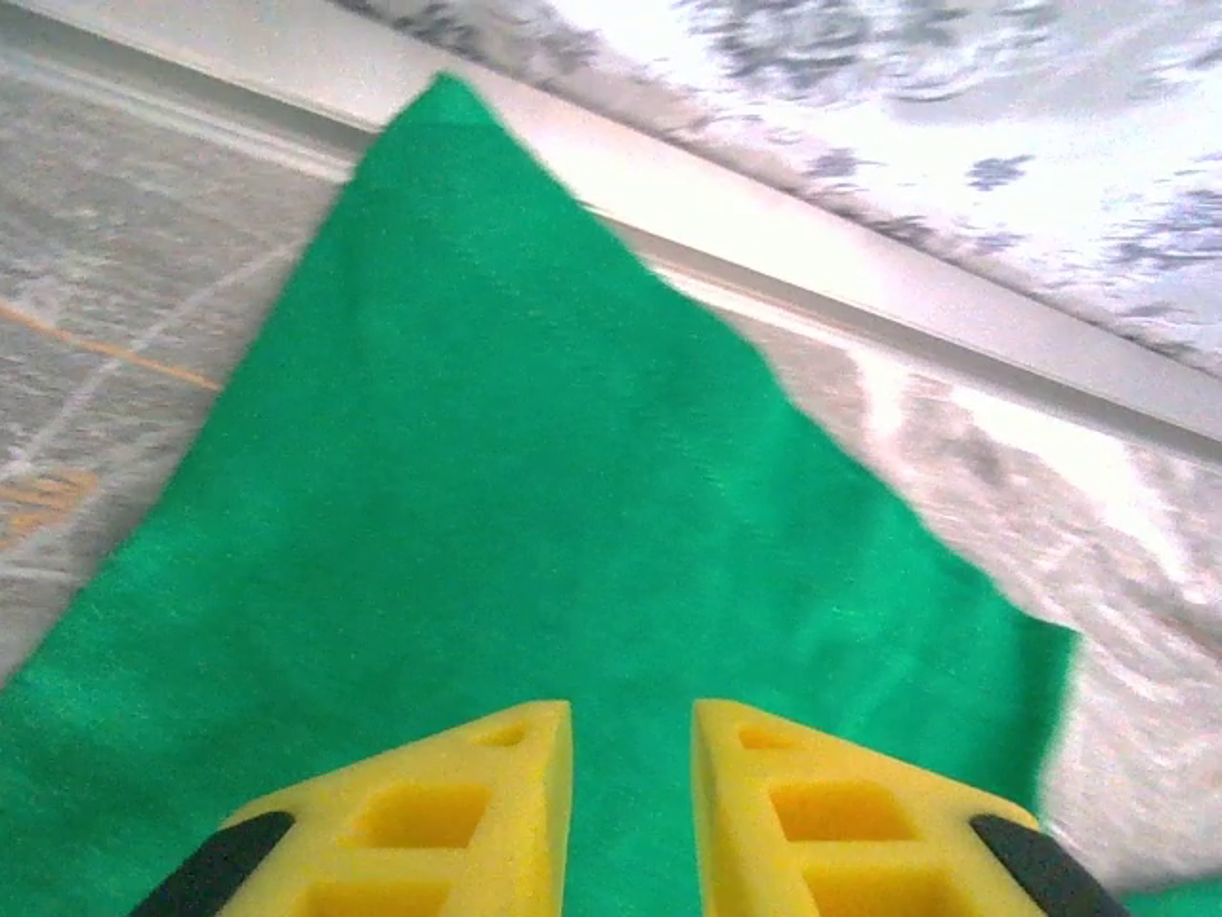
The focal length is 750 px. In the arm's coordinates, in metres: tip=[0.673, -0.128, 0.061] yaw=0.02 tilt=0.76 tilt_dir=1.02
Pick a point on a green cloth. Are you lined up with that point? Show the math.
Green cloth: at (489, 476)
Where the gripper would land if lowered straight down: (555, 713)
Offset right in the image ~ -0.011 m
Offset up in the image ~ 0.036 m
Image right, in the arm's axes = (cos(yaw), sin(yaw)) = (cos(0.02), sin(0.02)) = (1.000, 0.020)
Image up, in the arm's axes = (-sin(yaw), cos(yaw)) = (-0.020, 1.000)
Move = offset right * image right + offset up * image up = -0.011 * (1.000, 0.020) + 0.036 * (-0.020, 1.000) = (-0.012, 0.036) m
Goal = tip + move = (0.673, -0.128) + (-0.012, 0.036) = (0.661, -0.092) m
Length of the move = sqrt((-0.012)**2 + 0.036**2) = 0.038 m
Lined up (within 0.02 m)? 0.038 >= 0.02, so no
